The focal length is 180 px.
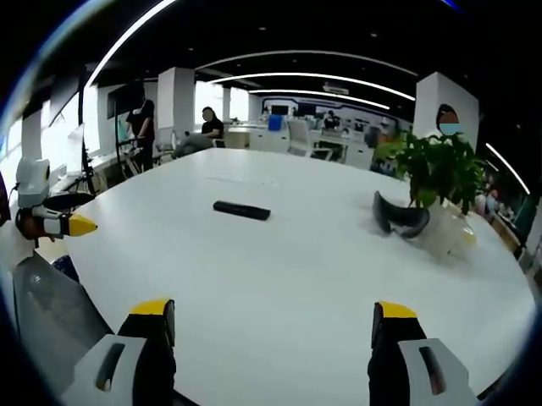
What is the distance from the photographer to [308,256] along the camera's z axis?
0.32m

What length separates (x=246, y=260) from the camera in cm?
30.8

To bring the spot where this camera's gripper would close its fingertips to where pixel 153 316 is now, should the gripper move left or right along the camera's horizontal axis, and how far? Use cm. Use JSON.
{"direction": "left", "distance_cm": 7.4}

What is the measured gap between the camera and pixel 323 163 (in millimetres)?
965

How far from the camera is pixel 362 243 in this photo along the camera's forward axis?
0.36 meters

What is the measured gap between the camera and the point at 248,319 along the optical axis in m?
0.21

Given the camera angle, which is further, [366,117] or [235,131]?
[366,117]

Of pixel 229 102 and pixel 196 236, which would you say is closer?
pixel 196 236

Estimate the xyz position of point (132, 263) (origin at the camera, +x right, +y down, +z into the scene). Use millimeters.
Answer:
(-273, 91, 262)

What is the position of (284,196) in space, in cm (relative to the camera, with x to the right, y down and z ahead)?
(3.5, -6.1, 54.0)

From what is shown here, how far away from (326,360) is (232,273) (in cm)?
19.6

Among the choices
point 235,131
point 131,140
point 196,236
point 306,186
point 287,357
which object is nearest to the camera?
point 287,357

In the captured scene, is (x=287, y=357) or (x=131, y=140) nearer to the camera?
(x=287, y=357)

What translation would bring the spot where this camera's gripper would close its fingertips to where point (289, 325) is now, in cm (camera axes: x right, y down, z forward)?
(1.1, 8.9, 7.8)

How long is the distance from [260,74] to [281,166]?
4541 millimetres

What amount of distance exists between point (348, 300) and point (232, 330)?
0.18 metres

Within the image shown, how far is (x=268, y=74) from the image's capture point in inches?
143.74

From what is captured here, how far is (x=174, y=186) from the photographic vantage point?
0.58 meters

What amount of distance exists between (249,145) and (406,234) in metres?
2.80

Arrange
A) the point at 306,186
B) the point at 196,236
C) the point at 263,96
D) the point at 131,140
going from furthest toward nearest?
the point at 263,96
the point at 131,140
the point at 306,186
the point at 196,236

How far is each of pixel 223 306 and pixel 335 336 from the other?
0.523 feet

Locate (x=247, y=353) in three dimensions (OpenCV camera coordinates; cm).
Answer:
(-3.0, 16.4, 16.8)

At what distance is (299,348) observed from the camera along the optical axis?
6.94 inches

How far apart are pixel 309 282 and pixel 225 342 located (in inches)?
6.24

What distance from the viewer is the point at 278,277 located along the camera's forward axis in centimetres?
27.8

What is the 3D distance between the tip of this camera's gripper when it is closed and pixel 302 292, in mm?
143

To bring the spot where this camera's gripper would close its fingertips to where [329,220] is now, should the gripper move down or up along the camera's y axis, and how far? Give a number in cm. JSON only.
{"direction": "up", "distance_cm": 4.6}
